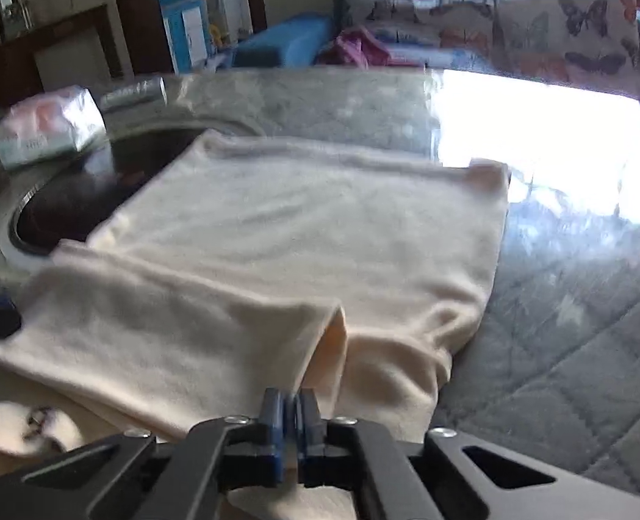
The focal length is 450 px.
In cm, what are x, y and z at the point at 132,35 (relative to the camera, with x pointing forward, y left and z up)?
(222.4, 104.9, 132.5)

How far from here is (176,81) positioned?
26.10 inches

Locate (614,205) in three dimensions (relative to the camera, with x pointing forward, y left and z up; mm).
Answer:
(309, -240, 48)

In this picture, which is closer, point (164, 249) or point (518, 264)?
point (518, 264)

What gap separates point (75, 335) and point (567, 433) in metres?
0.25

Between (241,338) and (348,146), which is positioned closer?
(241,338)

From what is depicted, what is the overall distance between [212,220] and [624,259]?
0.29m

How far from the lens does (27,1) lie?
6.709 feet

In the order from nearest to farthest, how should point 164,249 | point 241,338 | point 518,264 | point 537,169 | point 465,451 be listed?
point 465,451
point 241,338
point 518,264
point 164,249
point 537,169

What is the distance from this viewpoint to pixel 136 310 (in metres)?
0.23

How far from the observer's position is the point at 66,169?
445 mm

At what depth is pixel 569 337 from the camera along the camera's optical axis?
213mm

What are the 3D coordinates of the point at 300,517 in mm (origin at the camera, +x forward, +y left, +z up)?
(131, 5, -84)

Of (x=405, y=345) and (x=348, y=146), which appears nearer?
(x=405, y=345)

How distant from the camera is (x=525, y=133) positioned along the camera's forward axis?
16.29 inches

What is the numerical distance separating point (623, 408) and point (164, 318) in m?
0.24

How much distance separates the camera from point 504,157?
37.4cm

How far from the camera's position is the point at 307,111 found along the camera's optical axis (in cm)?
48.4

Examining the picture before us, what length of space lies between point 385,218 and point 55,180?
358mm

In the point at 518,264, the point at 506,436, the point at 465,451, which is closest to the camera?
the point at 465,451

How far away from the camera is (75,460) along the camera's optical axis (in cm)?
7.1

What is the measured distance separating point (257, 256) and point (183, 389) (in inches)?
4.31

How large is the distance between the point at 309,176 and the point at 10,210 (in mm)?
315
